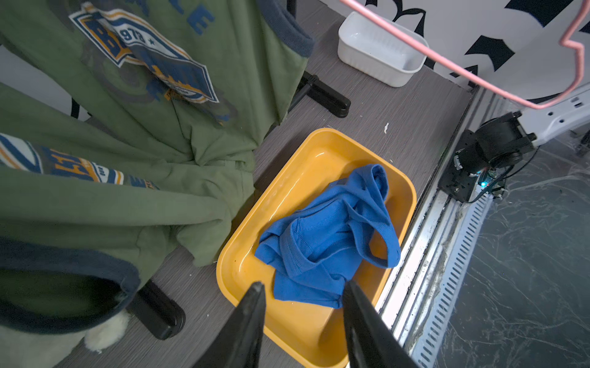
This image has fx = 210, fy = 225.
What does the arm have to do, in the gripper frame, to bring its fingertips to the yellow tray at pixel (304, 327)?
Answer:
right by 6 millimeters, down by 299 millimeters, forward by 150 millimeters
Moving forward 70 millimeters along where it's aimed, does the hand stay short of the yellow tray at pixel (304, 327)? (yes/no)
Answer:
yes
